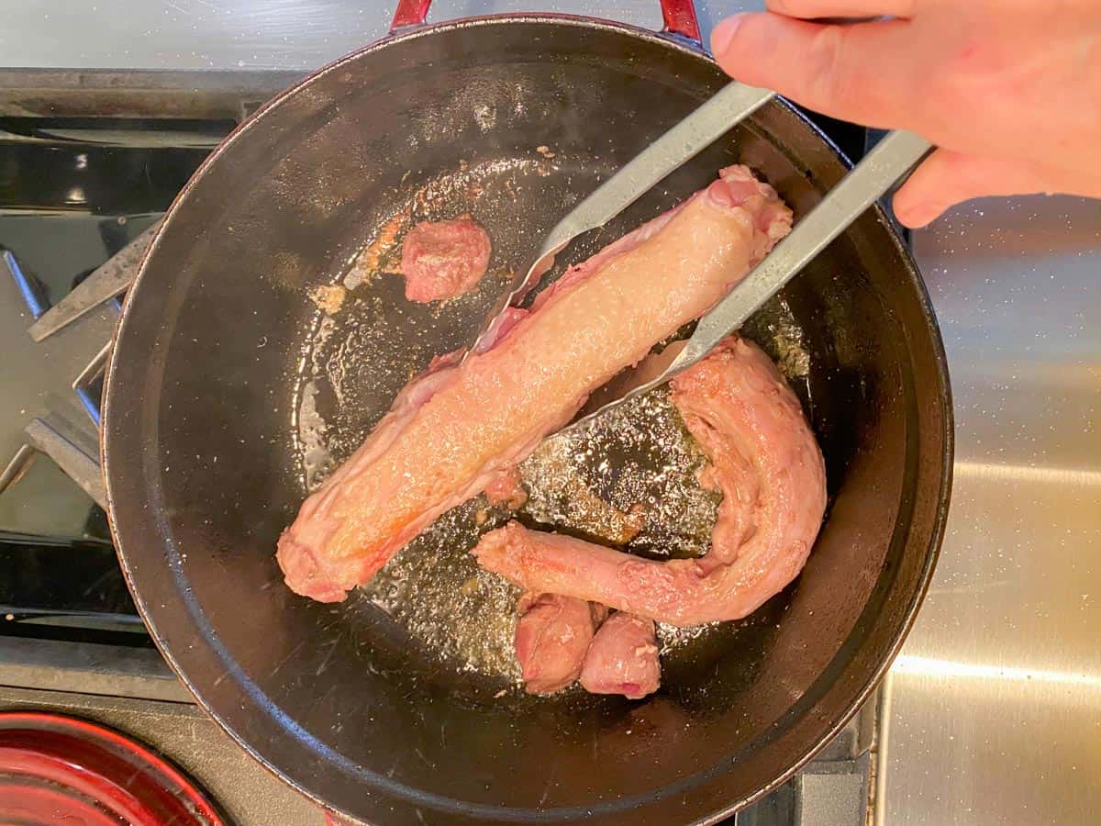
The camera sees the metal tongs at a depth of 27.5cm.
The camera is separated from the pink raw meat at <524, 382> by 30.8cm.
The distance between the lens and the small meat chunk at <552, 639> is 33.5cm.
The width of the small meat chunk at <552, 639> is 2.8cm.
